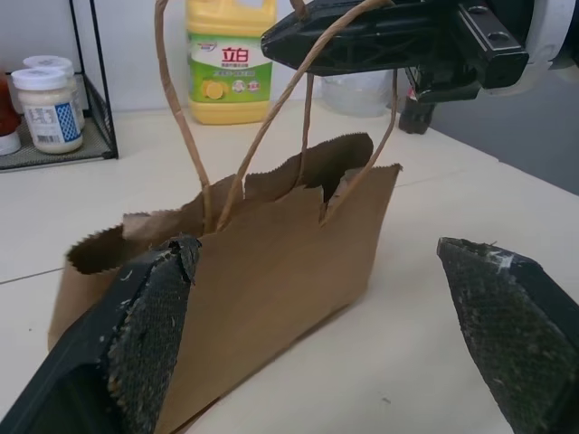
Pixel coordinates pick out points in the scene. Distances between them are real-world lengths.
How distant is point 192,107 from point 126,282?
1.929ft

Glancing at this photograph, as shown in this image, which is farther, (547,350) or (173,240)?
(173,240)

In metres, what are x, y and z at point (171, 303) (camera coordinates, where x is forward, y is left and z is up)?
(0.084, 0.028, -0.020)

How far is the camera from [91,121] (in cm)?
55.7

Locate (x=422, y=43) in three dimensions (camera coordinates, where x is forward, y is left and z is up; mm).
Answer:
(148, -56, 73)

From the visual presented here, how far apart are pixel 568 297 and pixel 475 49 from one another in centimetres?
10.2

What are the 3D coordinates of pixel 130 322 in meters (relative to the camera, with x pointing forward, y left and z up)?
(0.063, 0.028, -0.019)

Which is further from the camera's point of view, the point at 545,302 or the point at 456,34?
the point at 456,34

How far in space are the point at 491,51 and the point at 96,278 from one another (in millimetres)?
153

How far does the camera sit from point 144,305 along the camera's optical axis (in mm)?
68

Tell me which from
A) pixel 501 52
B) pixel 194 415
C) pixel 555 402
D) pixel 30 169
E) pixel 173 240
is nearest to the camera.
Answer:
pixel 555 402

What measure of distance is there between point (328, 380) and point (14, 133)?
1.554 feet

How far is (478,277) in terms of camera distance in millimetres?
83

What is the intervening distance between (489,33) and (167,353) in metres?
0.148

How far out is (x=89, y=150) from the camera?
19.05 inches

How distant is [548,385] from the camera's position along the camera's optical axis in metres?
0.062

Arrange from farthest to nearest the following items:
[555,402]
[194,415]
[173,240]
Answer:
[194,415]
[173,240]
[555,402]

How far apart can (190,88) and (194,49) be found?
0.221ft

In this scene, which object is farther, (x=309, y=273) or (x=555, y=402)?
(x=309, y=273)

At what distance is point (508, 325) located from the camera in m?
0.072

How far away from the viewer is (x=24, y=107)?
1.388 feet

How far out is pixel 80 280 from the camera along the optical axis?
109mm

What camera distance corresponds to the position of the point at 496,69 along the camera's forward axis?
12.6 centimetres
